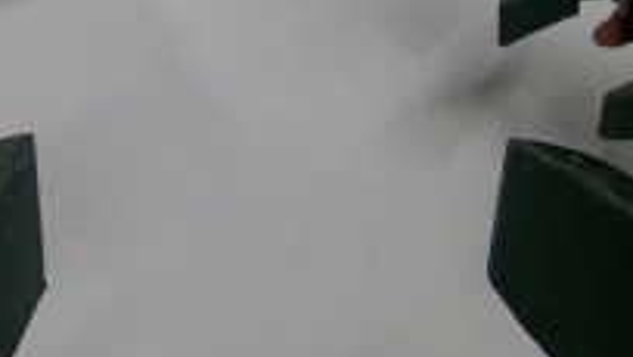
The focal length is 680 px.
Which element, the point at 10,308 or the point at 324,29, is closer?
the point at 10,308

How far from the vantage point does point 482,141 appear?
33.3cm

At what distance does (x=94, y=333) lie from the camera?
17.3 cm

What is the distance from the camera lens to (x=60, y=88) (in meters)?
0.21

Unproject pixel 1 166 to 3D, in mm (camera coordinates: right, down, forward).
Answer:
(-41, -2, 83)

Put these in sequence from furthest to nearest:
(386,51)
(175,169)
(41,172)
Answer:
(386,51)
(175,169)
(41,172)

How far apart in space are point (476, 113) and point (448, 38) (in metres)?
0.05

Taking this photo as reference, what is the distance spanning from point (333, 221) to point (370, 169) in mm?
37

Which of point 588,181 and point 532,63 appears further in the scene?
point 532,63

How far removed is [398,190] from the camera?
0.28m

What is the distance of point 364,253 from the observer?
25.0cm

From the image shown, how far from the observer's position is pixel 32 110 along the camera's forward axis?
196 millimetres

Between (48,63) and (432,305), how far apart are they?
0.16 m

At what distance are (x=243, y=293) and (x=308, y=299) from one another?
0.03 meters

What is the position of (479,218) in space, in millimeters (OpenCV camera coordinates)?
(67, 17, 300)

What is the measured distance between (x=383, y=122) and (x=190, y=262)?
0.12 m

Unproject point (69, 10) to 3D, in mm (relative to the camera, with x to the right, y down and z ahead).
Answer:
(-86, -59, 225)

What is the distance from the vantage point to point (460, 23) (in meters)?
0.38

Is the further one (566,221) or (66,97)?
(66,97)

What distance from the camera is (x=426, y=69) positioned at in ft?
1.11

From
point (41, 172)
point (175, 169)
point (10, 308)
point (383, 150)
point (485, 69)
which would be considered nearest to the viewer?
point (10, 308)

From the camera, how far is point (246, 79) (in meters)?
0.26

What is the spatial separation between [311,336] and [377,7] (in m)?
0.19
